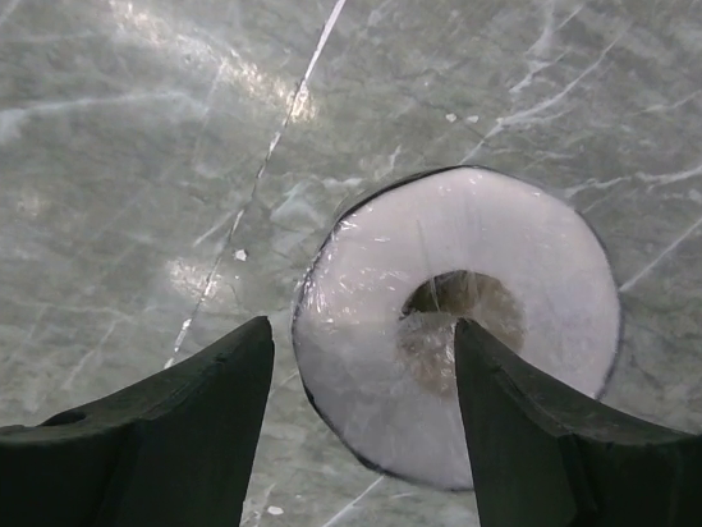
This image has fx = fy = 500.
**Which sits closer to the camera, pixel column 633, row 427 or pixel column 147, row 46, in this frame?**
It's pixel column 633, row 427.

**Report the point-to-point distance between pixel column 565, row 55 and pixel column 633, row 427.**
roughly 21.2 centimeters

**Give me the depth of pixel column 109, row 426.**
It's about 7.1 centimeters away.

**How far does the camera sit from pixel column 565, row 55?**
Around 23.3 centimeters.

**Between pixel column 618, row 392 and pixel column 590, row 218, how far is it?**
About 9.8 centimeters.

